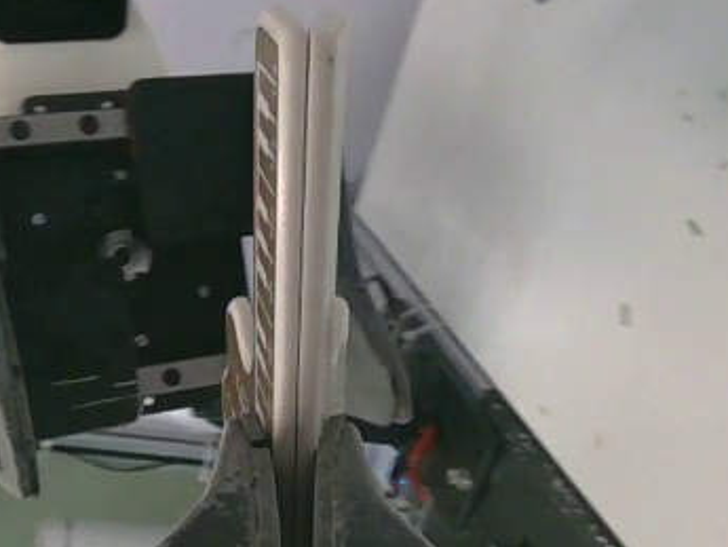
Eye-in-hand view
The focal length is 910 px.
Tell me the distance from the camera to the surface at (x=317, y=83). Use mm. Answer in a sentence.
From where the picture was taken, the surface at (x=317, y=83) is about 114 millimetres away.
What's the distance to the slim ribbed plastic clip at (x=300, y=184) from the camera position in mm? Answer in a sentence.
Seen from the camera, the slim ribbed plastic clip at (x=300, y=184) lies at a depth of 116 millimetres.
Give the depth of the surface at (x=545, y=279) relative to the camera. Use mm. Answer in a sentence.
Judging by eye, the surface at (x=545, y=279) is 517 millimetres from the camera.
